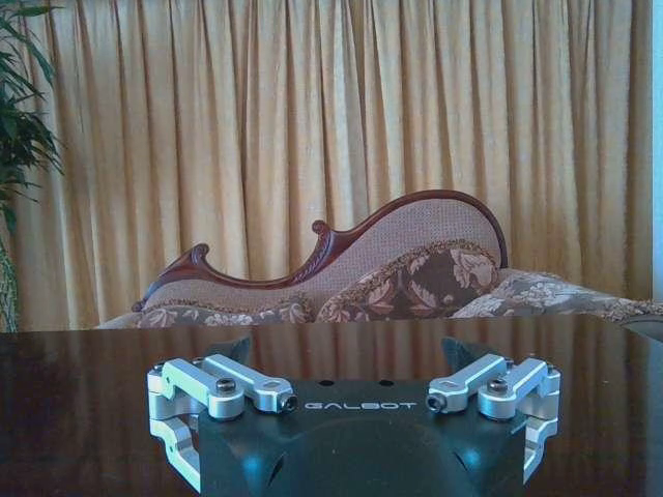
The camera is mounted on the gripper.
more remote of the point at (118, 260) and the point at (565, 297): the point at (118, 260)
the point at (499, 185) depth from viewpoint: 2.27 m
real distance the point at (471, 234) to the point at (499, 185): 0.72 m
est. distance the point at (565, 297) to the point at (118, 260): 2.34 m
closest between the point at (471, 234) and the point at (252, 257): the point at (471, 234)
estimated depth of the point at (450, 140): 2.31 m
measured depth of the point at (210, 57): 2.33 m
